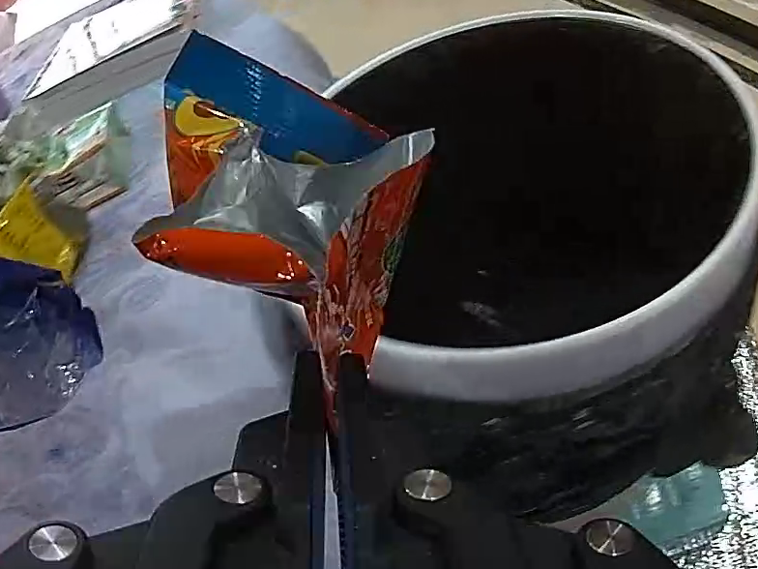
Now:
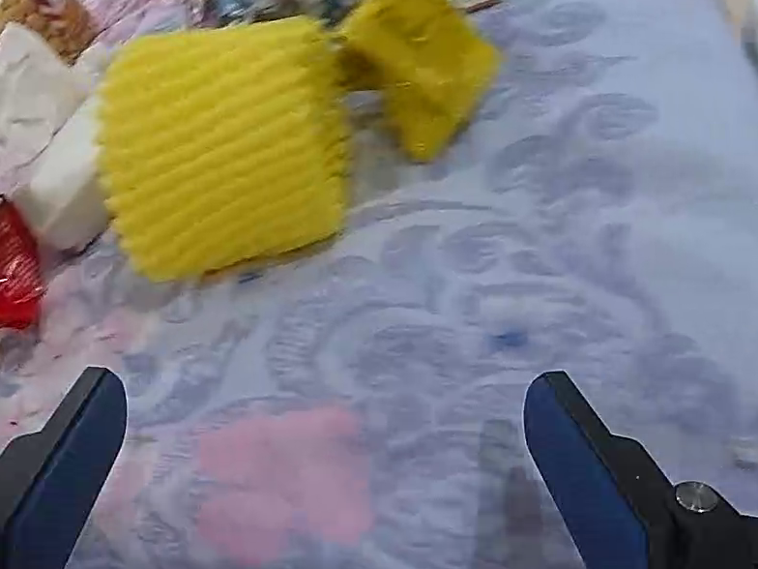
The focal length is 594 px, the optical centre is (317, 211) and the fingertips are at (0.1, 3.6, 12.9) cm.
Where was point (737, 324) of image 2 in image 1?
[168, 450]
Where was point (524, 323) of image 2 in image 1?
[64, 443]
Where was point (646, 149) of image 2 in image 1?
[153, 320]
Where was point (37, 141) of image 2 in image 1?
out of view
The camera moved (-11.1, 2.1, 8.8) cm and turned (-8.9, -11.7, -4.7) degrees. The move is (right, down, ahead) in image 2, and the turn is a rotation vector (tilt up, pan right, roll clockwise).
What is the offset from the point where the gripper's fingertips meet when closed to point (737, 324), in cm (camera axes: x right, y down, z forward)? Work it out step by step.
Same point in image 1: (168, 450)
Lens distortion: too large to triangulate
Depth by eye ≈ 11.0 cm
Right of the camera ≈ 9.7 cm
Down from the camera ≈ 2.6 cm
Offset = (right, down, depth) - fingertips = (9.7, 2.6, 11.0) - (0.1, 3.6, 12.9) = (9.6, -1.0, -1.9) cm
Between the fingers? no
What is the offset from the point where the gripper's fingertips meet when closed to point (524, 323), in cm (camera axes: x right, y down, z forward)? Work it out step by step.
Same point in image 1: (64, 443)
Lens distortion: too large to triangulate
Depth by eye ≈ 13.8 cm
Right of the camera ≈ 5.1 cm
Down from the camera ≈ 2.7 cm
Offset = (right, down, depth) - fingertips = (5.1, 2.7, 13.8) - (0.1, 3.6, 12.9) = (5.0, -0.9, 0.9) cm
Between the fingers? maybe
